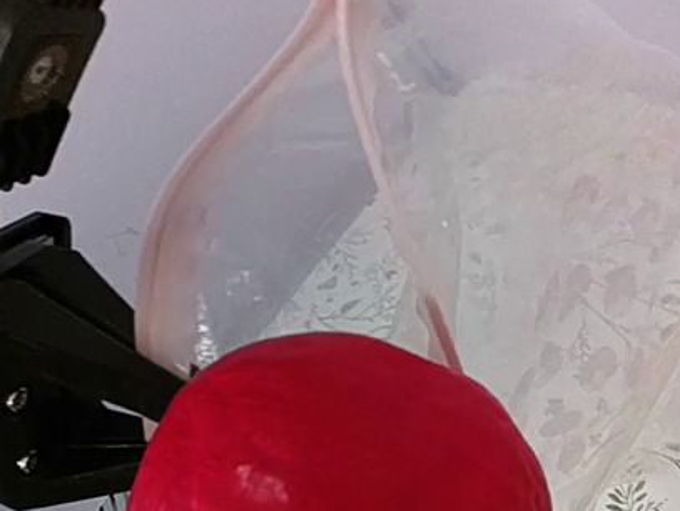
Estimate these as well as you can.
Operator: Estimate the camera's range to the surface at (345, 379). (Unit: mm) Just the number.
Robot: 79
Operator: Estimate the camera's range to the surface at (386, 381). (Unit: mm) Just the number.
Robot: 80
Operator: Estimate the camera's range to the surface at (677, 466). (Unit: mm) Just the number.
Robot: 311
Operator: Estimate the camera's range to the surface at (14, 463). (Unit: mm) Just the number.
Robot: 128
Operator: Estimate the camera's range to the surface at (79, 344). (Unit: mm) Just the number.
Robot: 125
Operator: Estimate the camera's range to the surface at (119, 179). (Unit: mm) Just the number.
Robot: 636
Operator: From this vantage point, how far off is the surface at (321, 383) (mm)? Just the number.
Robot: 78
